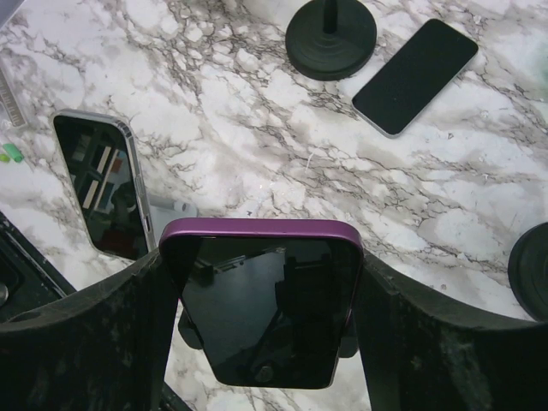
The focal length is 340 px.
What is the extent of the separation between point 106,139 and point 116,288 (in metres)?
0.209

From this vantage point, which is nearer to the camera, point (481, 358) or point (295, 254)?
point (481, 358)

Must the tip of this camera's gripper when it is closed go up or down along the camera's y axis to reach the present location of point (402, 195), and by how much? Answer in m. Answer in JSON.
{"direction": "up", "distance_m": 0.033}

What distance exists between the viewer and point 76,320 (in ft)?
0.229

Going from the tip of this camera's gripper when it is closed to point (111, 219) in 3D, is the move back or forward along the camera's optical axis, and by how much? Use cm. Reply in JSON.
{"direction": "forward", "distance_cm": 16.3}

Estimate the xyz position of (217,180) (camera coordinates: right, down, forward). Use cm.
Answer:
(-7.3, -3.4, 41.2)

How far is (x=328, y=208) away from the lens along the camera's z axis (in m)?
0.382

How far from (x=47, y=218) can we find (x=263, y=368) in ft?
1.348

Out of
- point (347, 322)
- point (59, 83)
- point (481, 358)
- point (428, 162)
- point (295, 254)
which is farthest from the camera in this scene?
point (59, 83)

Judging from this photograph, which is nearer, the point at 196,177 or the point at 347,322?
the point at 347,322

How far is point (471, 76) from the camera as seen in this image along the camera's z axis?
1.253 feet

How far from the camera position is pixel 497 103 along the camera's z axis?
37.1 cm

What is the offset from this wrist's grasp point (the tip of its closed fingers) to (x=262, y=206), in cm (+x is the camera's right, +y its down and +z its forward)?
(-1.1, -2.1, 24.7)

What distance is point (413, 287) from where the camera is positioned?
9.2 cm

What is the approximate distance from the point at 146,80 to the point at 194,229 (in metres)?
0.421

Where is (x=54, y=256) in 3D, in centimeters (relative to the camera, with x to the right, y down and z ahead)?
(-29.0, 6.3, 43.3)

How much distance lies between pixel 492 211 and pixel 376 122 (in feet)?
0.510

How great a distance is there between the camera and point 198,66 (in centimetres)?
44.9

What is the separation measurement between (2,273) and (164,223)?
23.9 cm

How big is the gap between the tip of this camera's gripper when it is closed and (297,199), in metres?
0.245

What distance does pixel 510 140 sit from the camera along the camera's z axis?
0.361m

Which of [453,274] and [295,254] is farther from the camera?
[453,274]

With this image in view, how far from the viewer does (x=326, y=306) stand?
0.431ft

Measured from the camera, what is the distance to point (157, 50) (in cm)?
46.5

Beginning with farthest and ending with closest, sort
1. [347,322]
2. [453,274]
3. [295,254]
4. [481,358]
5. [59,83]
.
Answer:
[59,83], [453,274], [347,322], [295,254], [481,358]

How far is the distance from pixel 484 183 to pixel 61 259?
1.692ft

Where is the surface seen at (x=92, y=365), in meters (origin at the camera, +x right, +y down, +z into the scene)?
(-0.042, 0.036, 0.075)
